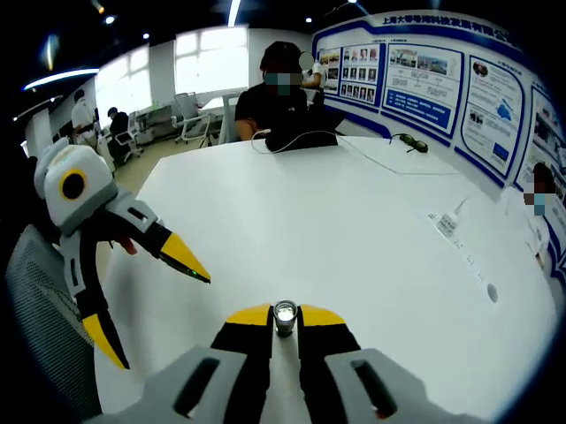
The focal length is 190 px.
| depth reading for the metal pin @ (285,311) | 119 millimeters |
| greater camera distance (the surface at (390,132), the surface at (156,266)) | the surface at (390,132) |
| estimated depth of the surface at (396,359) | 121 millimeters |
